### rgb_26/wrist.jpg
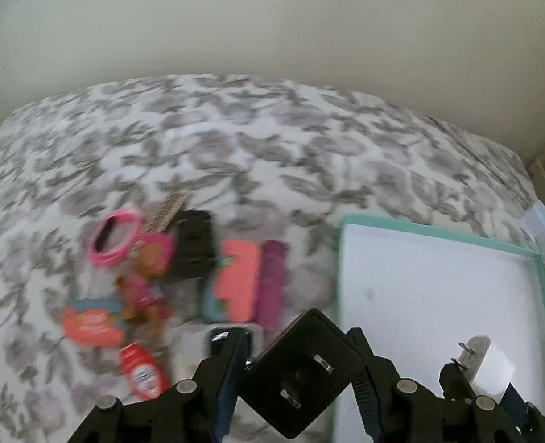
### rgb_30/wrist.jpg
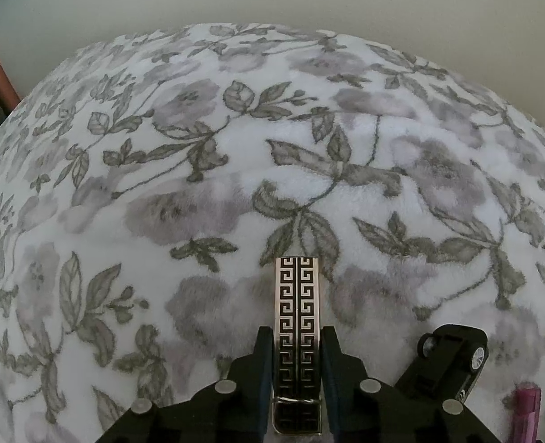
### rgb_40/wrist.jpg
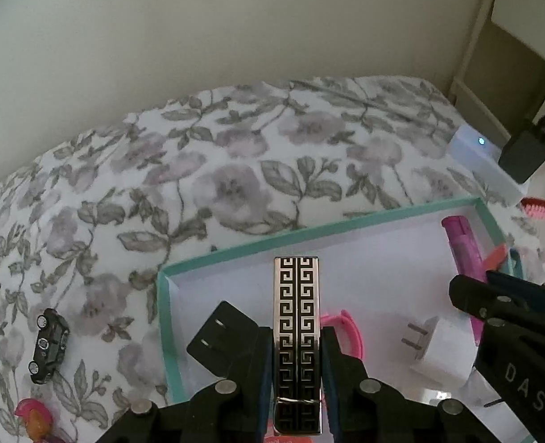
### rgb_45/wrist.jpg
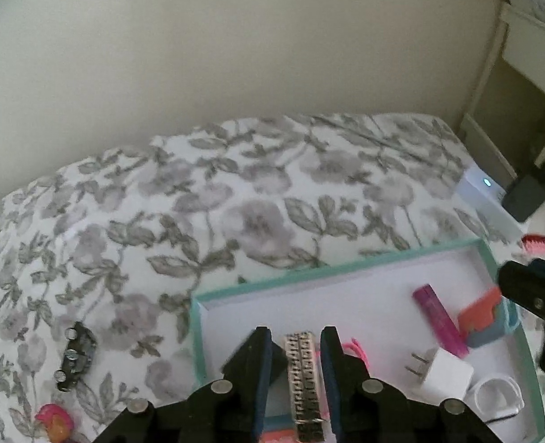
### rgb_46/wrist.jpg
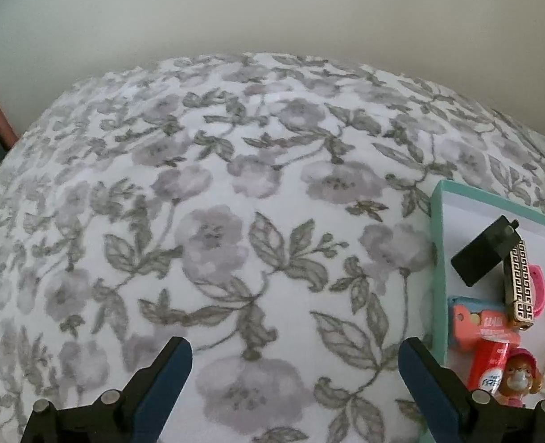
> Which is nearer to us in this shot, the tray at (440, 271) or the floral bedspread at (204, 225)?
tray
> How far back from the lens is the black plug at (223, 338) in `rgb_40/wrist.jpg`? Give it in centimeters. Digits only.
13.8
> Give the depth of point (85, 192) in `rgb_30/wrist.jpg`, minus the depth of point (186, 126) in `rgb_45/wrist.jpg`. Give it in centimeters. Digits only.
-25.2
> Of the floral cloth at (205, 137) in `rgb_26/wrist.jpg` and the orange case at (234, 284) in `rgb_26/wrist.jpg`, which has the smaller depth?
orange case
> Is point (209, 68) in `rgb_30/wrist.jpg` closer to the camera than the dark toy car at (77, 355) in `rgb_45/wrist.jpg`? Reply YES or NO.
NO
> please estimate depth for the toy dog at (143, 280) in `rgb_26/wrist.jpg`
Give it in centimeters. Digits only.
20.2
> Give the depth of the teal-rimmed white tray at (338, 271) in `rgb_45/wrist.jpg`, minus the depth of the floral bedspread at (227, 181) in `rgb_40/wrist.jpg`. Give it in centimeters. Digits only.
-3.6
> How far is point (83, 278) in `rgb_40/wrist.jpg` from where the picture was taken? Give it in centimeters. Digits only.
22.0
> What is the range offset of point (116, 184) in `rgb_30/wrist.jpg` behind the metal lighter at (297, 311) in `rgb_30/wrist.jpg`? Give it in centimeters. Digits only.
6.7
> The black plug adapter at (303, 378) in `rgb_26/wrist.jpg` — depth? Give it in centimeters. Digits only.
8.3
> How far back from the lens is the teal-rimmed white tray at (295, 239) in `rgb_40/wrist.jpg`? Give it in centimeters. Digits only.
20.3
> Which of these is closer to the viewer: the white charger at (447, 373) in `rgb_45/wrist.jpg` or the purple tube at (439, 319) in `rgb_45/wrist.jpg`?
white charger
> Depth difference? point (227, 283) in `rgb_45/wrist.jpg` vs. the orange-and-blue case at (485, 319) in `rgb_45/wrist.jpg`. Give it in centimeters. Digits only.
8.3
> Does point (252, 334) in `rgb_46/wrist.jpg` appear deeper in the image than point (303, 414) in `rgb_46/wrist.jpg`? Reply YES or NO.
YES
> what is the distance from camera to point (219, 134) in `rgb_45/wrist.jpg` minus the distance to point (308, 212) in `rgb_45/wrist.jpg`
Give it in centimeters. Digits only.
9.7
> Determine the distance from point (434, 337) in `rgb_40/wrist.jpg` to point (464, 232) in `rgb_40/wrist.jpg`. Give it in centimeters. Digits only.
7.3
